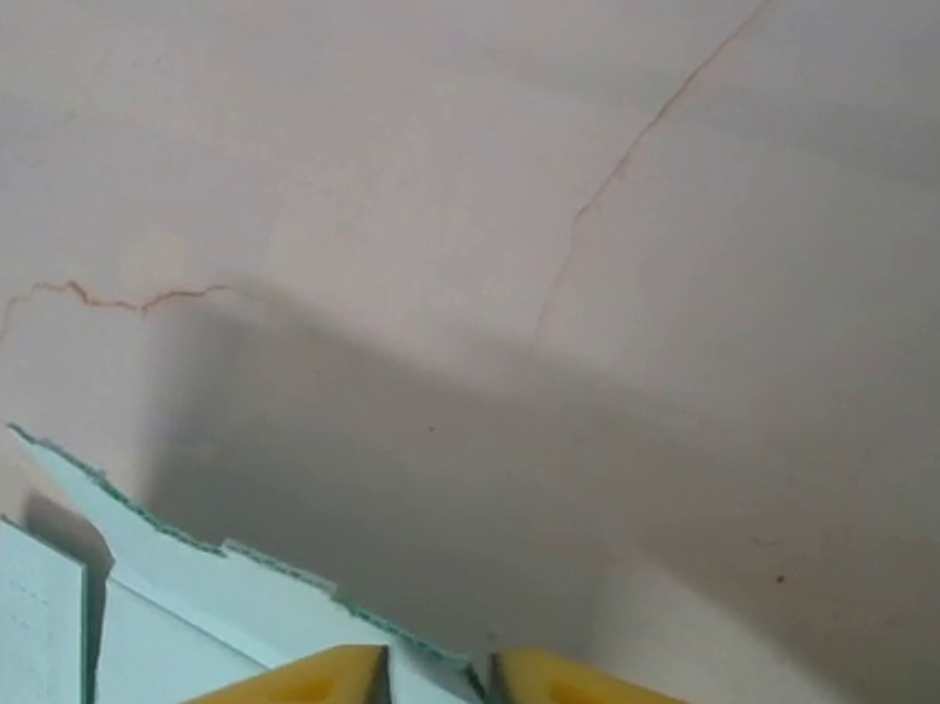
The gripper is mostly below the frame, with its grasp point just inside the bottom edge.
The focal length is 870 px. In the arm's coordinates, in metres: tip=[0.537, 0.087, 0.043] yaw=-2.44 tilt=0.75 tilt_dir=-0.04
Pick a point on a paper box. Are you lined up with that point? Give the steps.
Paper box: pixel (170, 630)
Where the gripper would land, going straight down: (548, 631)
Error right in the image: about -0.078 m
Error up in the image: about -0.014 m
Image right, in the arm's axes = (cos(yaw), sin(yaw)) = (cos(-2.44), sin(-2.44)) = (-0.764, -0.645)
Image up, in the arm's axes = (-sin(yaw), cos(yaw)) = (0.645, -0.764)
Move = error right * image right + error up * image up = -0.078 * (-0.764, -0.645) + (-0.014) * (0.645, -0.764) = (0.051, 0.061) m
New position = tip + move = (0.537, 0.087) + (0.051, 0.061) = (0.588, 0.148) m
Length of the move = sqrt(0.051^2 + 0.061^2) = 0.080 m
Lined up (within 0.02 m)? 0.080 >= 0.02, so no
